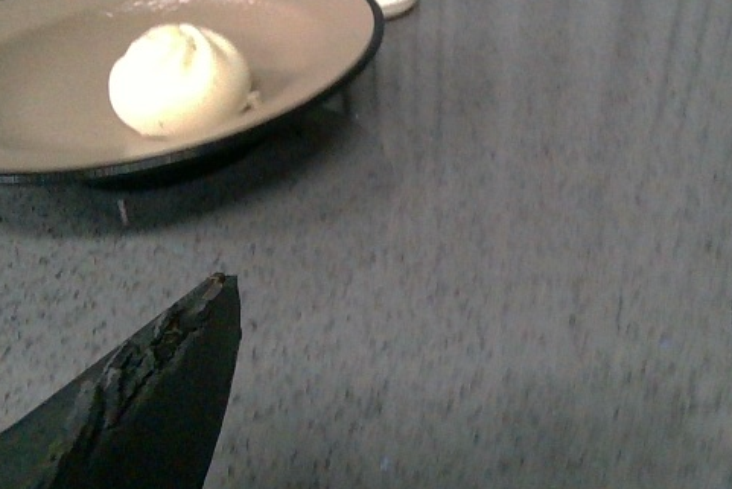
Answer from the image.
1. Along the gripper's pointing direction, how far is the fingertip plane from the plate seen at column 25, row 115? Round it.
0.17 m more.
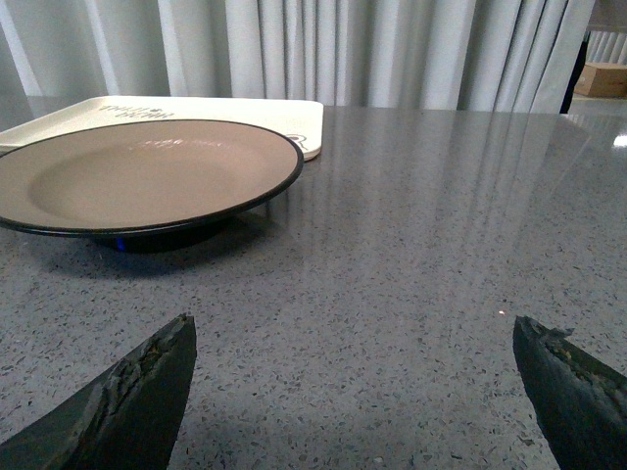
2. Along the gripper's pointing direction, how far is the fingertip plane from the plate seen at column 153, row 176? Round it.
0.24 m more.
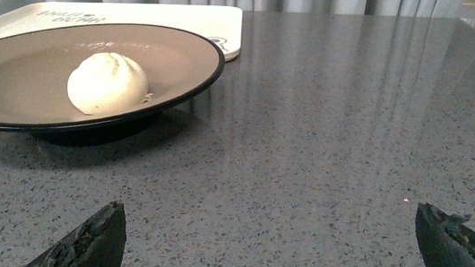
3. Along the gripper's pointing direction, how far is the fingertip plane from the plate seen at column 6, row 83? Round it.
0.20 m more.
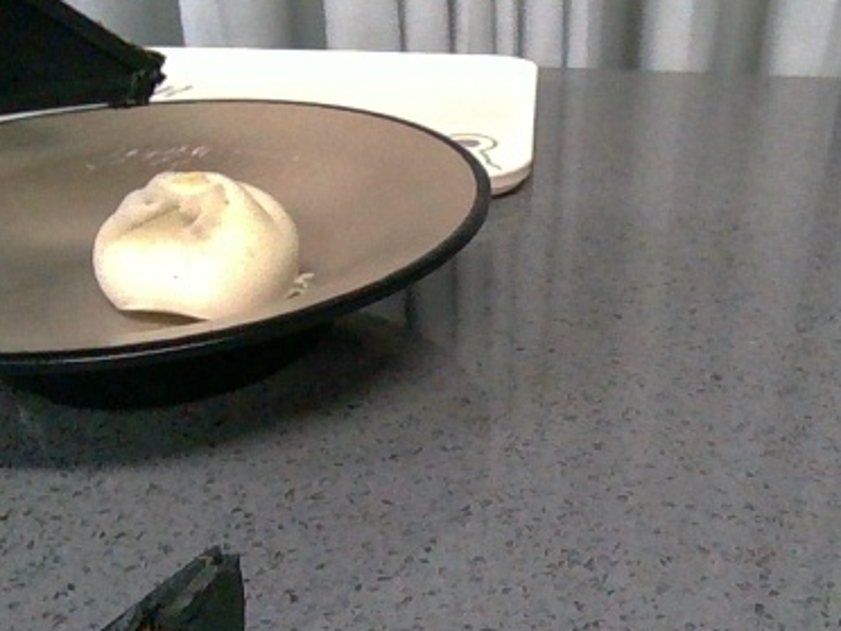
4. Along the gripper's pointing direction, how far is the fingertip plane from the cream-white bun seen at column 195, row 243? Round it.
0.16 m more.
